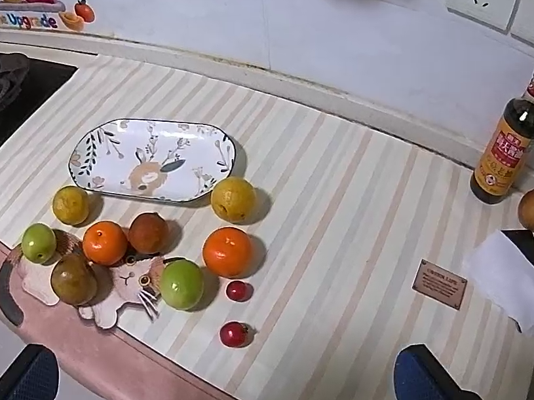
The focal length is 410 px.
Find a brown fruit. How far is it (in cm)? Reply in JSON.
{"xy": [147, 234], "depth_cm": 52.7}
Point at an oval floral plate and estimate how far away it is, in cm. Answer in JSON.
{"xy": [135, 158], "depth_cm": 65.3}
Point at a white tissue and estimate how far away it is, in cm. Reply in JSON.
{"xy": [499, 270], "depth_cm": 47.7}
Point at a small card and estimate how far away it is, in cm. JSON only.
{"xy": [434, 282], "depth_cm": 49.5}
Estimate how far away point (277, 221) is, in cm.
57.0
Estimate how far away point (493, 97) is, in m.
0.47
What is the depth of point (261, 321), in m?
0.50
